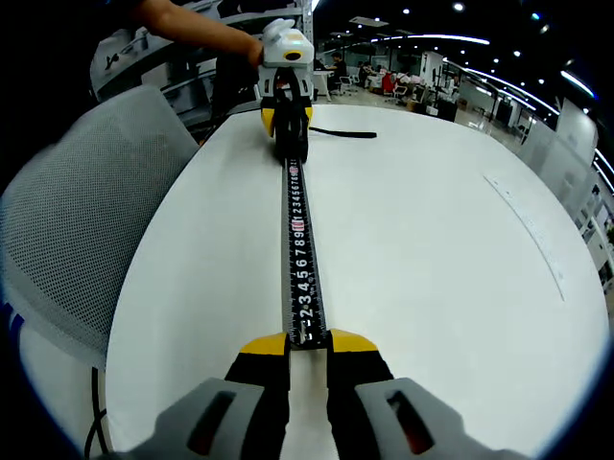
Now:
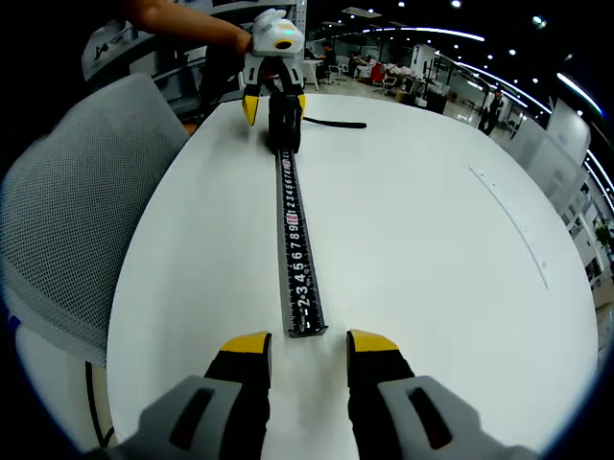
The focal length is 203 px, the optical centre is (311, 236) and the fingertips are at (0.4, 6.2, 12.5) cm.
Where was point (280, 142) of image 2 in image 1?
[287, 151]
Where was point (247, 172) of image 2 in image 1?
[255, 182]
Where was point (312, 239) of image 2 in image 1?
[317, 246]
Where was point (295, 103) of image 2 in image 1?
[301, 111]
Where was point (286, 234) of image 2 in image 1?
[290, 241]
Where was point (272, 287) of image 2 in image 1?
[275, 296]
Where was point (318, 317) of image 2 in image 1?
[321, 329]
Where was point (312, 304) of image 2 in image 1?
[315, 314]
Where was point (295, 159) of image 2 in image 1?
[302, 168]
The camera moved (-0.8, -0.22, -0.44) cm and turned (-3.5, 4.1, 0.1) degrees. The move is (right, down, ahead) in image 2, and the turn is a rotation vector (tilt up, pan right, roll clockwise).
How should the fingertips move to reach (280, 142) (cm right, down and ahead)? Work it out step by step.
Same point in image 1: (287, 151)
Lens distortion: small
With the camera's turn undone = (287, 151) rotated by (3.5, -4.1, -0.1) degrees = (271, 135)
Parallax in x = 271 − 280 = -9 px, too small to triangulate
Depth ≈ 25.9 cm
Right of the camera ≈ -4.3 cm
Down from the camera ≈ -13.2 cm
From the fingertips = (right, down, depth) − fingertips = (-4.3, -13.2, 25.9) − (0.4, 6.2, 12.5) = (-4.7, -19.4, 13.4) cm
Would the fingertips close on that exact spot? no
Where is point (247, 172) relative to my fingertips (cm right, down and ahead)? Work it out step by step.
Same point in image 1: (255, 182)
Lens distortion: small
With the camera's turn undone = (255, 182) rotated by (3.5, -4.1, -0.1) degrees = (238, 167)
Parallax in x = 238 − 247 = -9 px, too small to triangulate
Depth ≈ 24.7 cm
Right of the camera ≈ -8.3 cm
Down from the camera ≈ -8.5 cm
From the fingertips = (right, down, depth) − fingertips = (-8.3, -8.5, 24.7) − (0.4, 6.2, 12.5) = (-8.7, -14.7, 12.2) cm
Would the fingertips close on that exact spot? no
